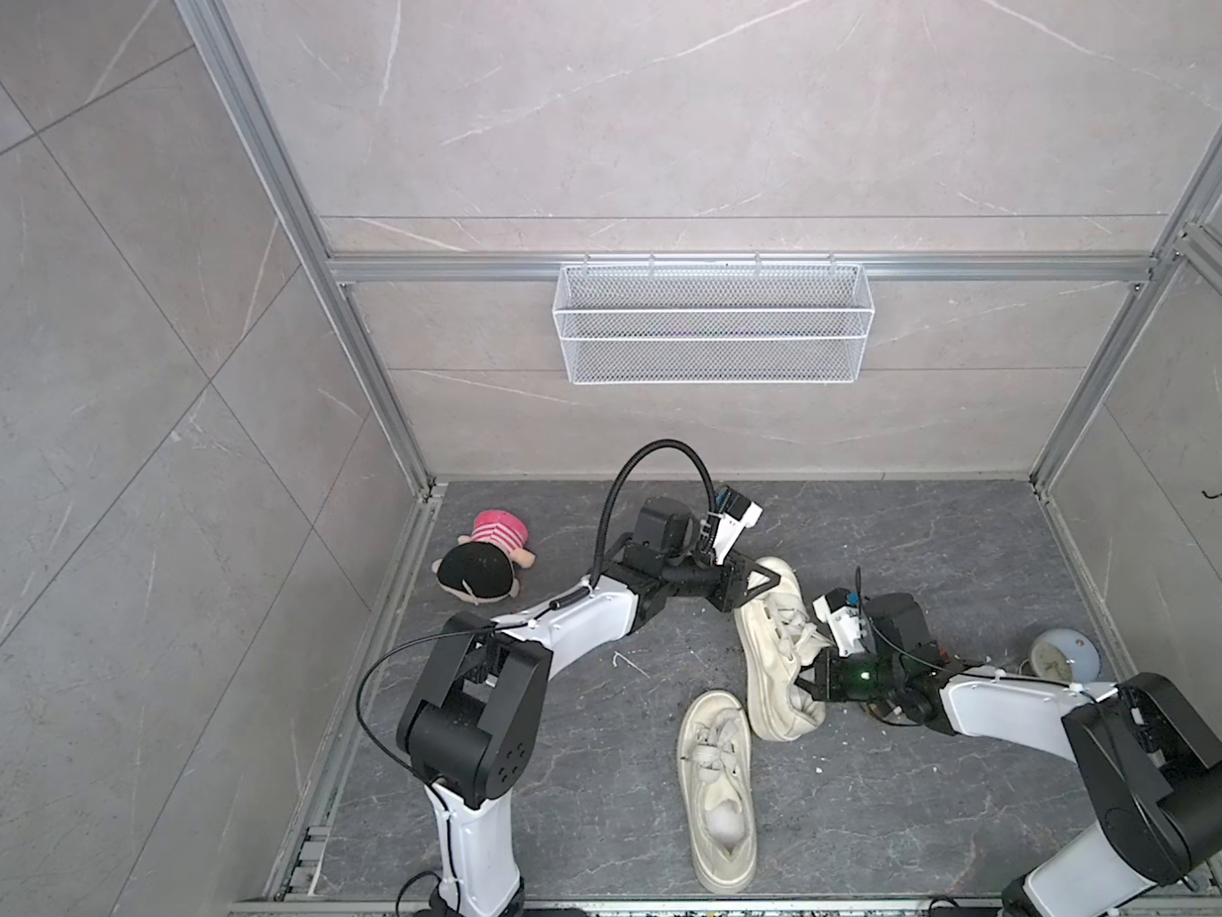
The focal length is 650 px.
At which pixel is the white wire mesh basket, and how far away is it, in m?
(604, 335), 0.956 m
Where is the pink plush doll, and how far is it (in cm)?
(486, 561), 100.1 cm
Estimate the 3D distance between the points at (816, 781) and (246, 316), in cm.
93.8
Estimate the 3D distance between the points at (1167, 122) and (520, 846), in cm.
121.5
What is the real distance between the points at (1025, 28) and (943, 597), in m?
0.75
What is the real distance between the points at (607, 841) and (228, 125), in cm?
98.0
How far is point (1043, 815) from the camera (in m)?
0.85
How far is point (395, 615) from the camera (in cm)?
106.7
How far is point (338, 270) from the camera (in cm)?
92.6
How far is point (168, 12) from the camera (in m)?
0.69
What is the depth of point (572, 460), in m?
1.25
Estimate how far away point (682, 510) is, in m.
0.76
